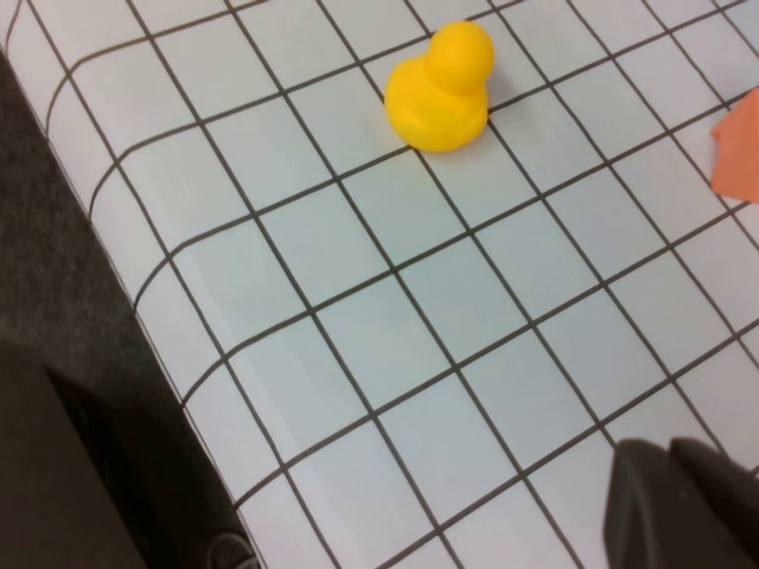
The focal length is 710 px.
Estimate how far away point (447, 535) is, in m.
0.259
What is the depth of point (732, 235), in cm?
32.0
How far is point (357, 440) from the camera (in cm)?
26.6
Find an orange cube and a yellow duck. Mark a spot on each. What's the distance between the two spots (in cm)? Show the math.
Orange cube: at (738, 153), depth: about 31.1 cm
Yellow duck: at (441, 90), depth: about 30.6 cm
Gap across the image: about 13.1 cm
Depth gap = 31.1 - 30.6 = 0.5 cm
Distance = sqrt(gap across the image^2 + depth gap^2) = sqrt(13.1^2 + 0.5^2) = 13.1 cm
